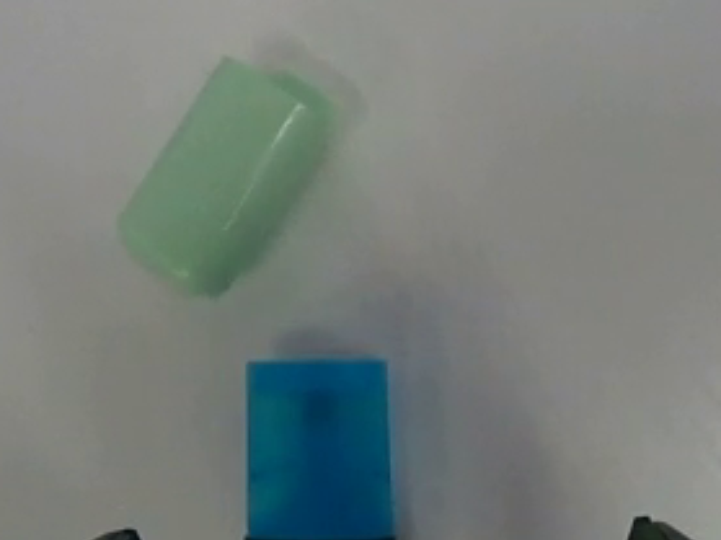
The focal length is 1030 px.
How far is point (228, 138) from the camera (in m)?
0.179
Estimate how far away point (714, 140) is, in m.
0.183
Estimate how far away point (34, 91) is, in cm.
20.1
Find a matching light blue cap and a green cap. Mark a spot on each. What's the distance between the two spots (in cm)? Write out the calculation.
Matching light blue cap: at (321, 450), depth ≈ 17.9 cm
Green cap: at (200, 218), depth ≈ 17.9 cm
Difference in the image plane ≈ 4.6 cm
Depth difference = 17.9 - 17.9 = 0.0 cm
Total distance = sqrt(difference in the image plane^2 + depth difference^2) = sqrt(4.6^2 + 0.0^2) = 4.6 cm
